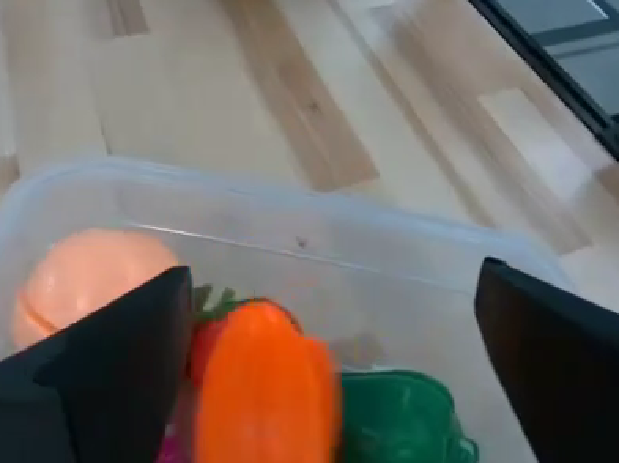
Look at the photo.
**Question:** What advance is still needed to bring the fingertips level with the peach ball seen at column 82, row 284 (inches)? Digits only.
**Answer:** 1.1

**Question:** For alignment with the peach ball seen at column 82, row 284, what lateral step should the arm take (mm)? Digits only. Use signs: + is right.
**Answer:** -66

